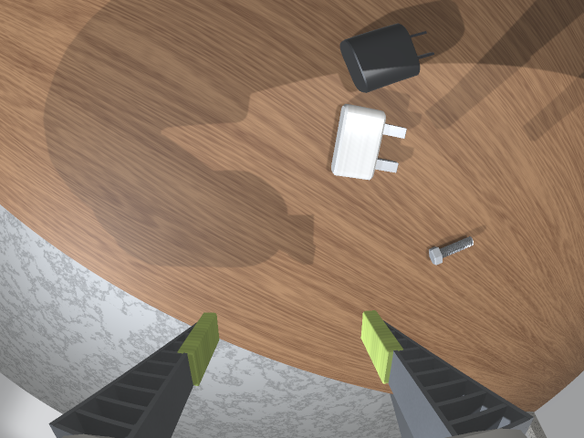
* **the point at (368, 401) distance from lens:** 1.889m
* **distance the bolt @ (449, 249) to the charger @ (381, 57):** 0.149m
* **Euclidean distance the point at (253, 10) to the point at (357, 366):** 0.320m
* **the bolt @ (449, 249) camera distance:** 0.199m
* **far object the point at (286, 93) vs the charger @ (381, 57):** the point at (286, 93)
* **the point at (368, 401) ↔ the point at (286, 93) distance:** 2.360m
